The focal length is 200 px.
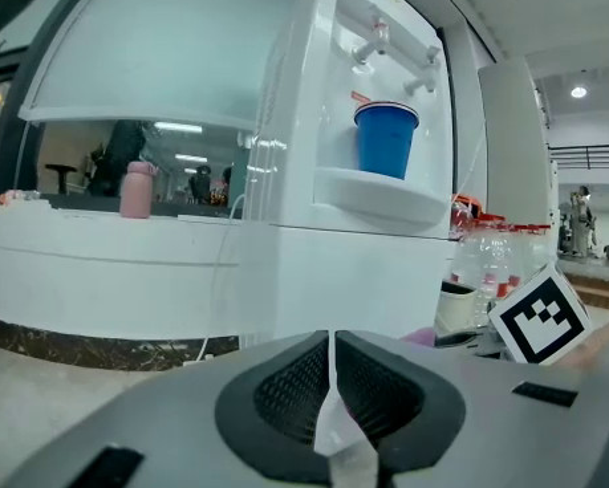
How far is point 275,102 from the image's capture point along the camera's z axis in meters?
0.229

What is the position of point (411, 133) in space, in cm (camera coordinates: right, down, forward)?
(11.2, -11.8, 17.6)

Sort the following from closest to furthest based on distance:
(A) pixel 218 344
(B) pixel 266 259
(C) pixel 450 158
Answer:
(B) pixel 266 259 → (C) pixel 450 158 → (A) pixel 218 344

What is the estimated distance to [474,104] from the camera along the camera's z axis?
3.353 ft

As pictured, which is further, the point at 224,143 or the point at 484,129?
the point at 484,129

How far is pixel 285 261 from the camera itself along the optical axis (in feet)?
0.579

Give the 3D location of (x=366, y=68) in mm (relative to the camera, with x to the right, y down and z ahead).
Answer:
(83, -253, 219)

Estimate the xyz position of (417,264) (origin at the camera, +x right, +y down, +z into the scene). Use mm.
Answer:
(155, 30, 250)

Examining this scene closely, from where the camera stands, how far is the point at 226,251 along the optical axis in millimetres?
457

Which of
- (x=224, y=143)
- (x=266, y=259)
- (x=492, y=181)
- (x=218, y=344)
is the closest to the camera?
(x=266, y=259)

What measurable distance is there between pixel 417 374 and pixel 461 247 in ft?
3.028

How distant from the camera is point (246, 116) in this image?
0.747 metres

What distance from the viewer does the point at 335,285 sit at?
19.7cm

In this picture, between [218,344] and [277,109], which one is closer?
[277,109]

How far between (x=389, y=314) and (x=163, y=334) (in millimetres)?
501

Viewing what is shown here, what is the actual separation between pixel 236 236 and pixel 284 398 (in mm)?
427

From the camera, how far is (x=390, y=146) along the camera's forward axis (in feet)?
0.578

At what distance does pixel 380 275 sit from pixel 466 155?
1.622 meters

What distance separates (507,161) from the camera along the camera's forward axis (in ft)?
2.862

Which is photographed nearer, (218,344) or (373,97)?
(373,97)

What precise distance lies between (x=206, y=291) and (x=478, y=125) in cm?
190.8

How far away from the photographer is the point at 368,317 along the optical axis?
0.222 meters

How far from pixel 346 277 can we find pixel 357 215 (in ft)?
0.215
